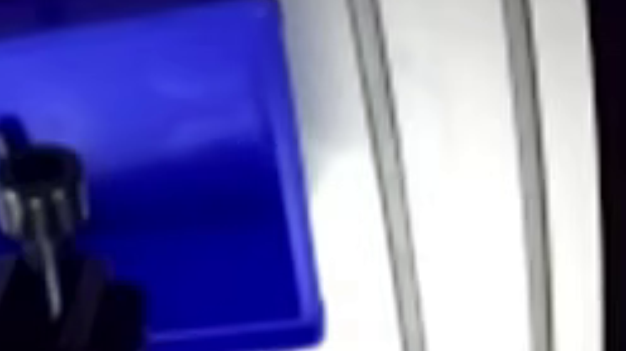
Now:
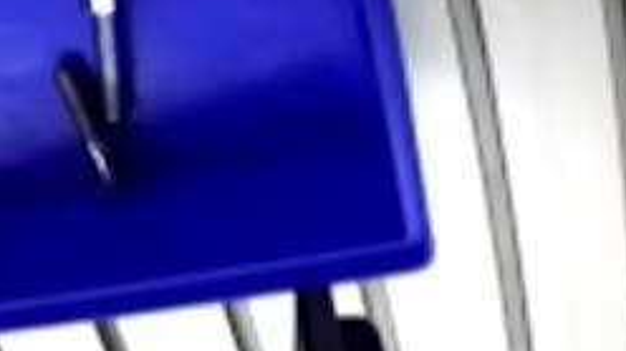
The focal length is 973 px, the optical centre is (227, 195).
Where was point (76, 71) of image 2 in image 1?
[11, 136]
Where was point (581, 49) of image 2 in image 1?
[490, 140]
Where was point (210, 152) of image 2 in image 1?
[131, 218]
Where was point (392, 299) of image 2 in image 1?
out of view
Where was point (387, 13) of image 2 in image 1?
[289, 113]
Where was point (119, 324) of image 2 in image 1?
out of view
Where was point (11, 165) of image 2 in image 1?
out of view
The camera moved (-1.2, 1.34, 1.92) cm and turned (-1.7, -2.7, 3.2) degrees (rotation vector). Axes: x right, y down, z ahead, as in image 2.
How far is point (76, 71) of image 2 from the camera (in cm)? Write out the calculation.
In image 1: (11, 136)
Lens distortion: small
Corrected for the turn = (11, 136) rotated by (1.7, 2.7, -3.2) degrees = (55, 118)
Parallax in y = 118 - 71 = 47 px
Pixels from centre = 118 - 195 = -77 px
Depth = (focal length · move down - pixels from centre · move ahead) / parallax = (973 · 1.34 - (-77) · 1.92) / 47 = (1303.82 - (-147.84)) / 47 = 1451.66 / 47 = 30.9 cm
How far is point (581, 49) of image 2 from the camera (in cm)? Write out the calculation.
In image 1: (490, 140)
Lens distortion: too large to triangulate
Estimated depth ≈ 29.7 cm
